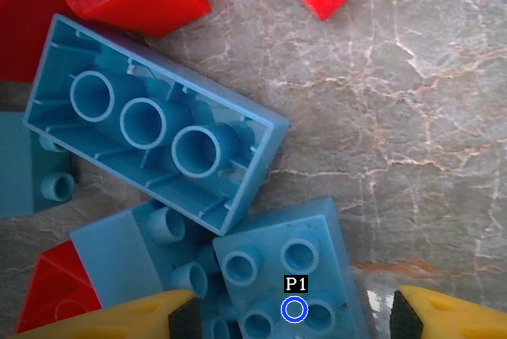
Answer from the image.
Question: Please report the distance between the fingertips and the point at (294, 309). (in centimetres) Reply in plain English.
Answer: Distance from the claw tips to the point at (294, 309) is estimated at 0.7 cm.

